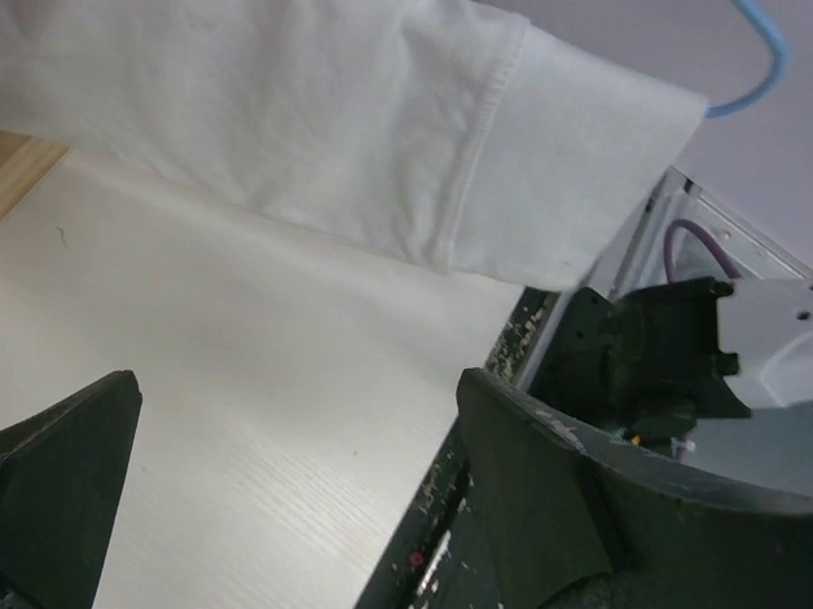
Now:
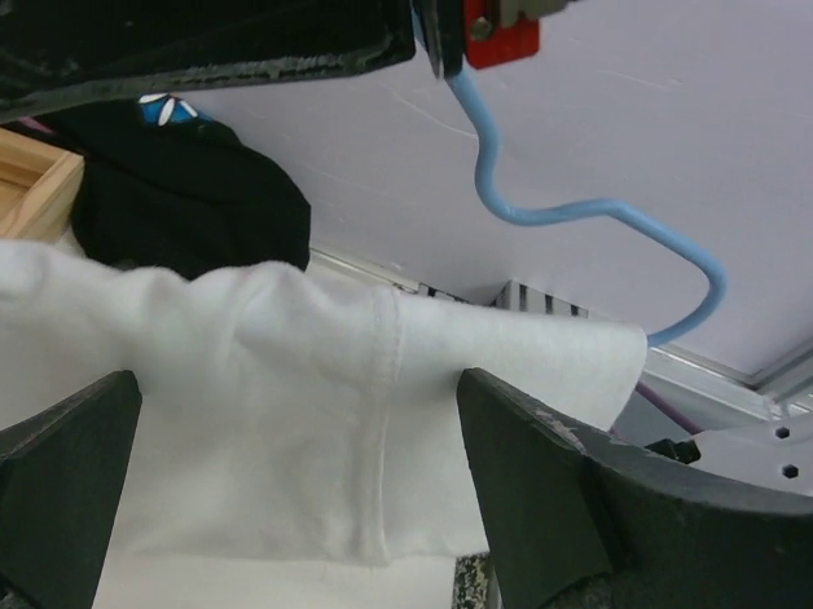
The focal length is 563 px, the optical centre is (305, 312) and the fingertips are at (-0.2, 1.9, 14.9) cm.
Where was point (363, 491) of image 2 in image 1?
[450, 197]
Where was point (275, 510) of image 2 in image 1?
[379, 197]
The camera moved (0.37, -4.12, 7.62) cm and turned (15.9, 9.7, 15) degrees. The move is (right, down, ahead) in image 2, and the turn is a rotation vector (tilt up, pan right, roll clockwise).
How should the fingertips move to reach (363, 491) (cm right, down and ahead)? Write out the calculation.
Match in image 1: (450, 197)
Lens distortion: small
Without the rotation = (450, 197) rotated by (-15.9, -9.7, -15) degrees = (337, 335)
Shift in y = 335 − 491 = -156 px
Pixels from centre = 335 − 312 = 23 px
Depth = (focal length × move down − pixels from centre × move ahead) / shift = (563 × (-4.12) − 23 × 7.62) / (-156) = (-2319.56 − 175.26) / (-156) = -2494.82 / (-156) = 16.0 cm
Right of the camera = (x − centre x) × depth / focal length = (363 − 305) × 16.0 / 563 = 1.6 cm
Down from the camera = (y − centre y) × depth / focal length = (491 − 312) × 16.0 / 563 = 5.1 cm
From the fingertips = (right, down, depth) − fingertips = (1.6, 5.1, 16.0) − (-0.2, 1.9, 14.9) = (1.8, 3.2, 1.1) cm
Is that point where the fingertips would close? no
